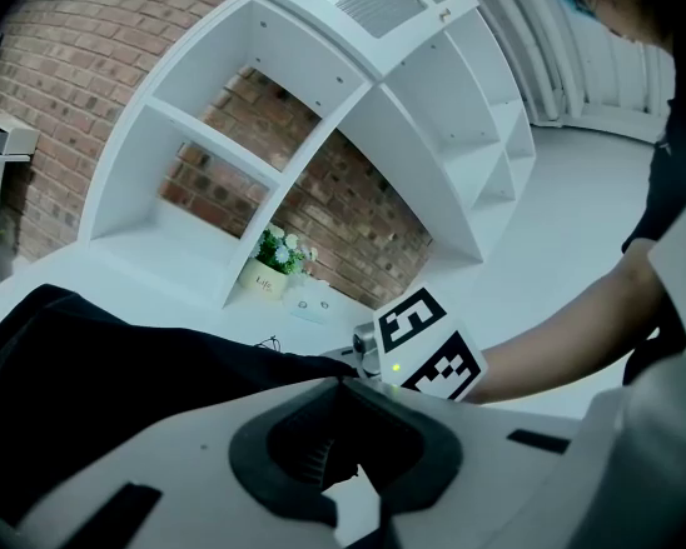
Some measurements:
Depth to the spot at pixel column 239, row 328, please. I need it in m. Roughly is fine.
about 0.30 m

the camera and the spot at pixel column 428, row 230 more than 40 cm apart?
yes

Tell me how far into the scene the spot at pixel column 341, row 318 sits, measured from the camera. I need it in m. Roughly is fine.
about 0.65 m

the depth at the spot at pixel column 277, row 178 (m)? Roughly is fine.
about 0.26 m

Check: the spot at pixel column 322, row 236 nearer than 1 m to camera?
yes

